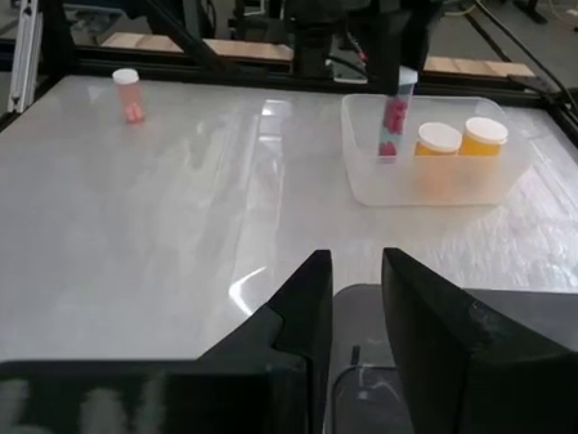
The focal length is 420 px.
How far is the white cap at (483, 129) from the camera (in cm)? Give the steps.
Physical size ≈ 4.2 cm
Edge pixels: (466, 124), (506, 137)
Apparent size = √((506 - 466)² + (137 - 124)²) = 42 px
Depth = focal length · physical size / apparent size = 420 · 4.2 / 42 = 42.0 cm
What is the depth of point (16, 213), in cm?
38.6
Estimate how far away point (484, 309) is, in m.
0.075
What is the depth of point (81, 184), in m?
0.422
